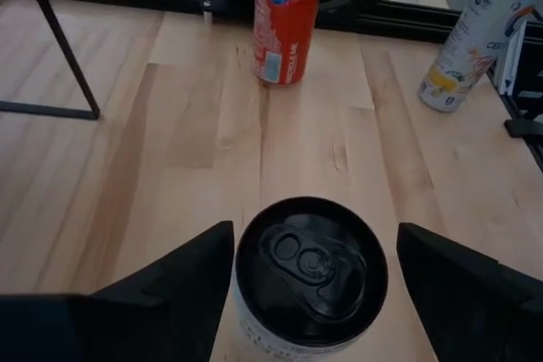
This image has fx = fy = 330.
> Measuring the slim can located at (492, 18)'s sideways offset from the gripper along the camera's left-to-right axis, is it negative or positive?
positive
> Scanning the photo from top to bottom, do you reach the black-topped can located at (311, 276) before the slim can located at (492, 18)?
no
> Viewed from the camera, which direction does the black-topped can located at (311, 276) move if it trades places with the slim can located at (492, 18): left or right?
right
> Which is safer from a crop that removes the bottom part of the photo, the slim can located at (492, 18) or the black-topped can located at (311, 276)?
the slim can
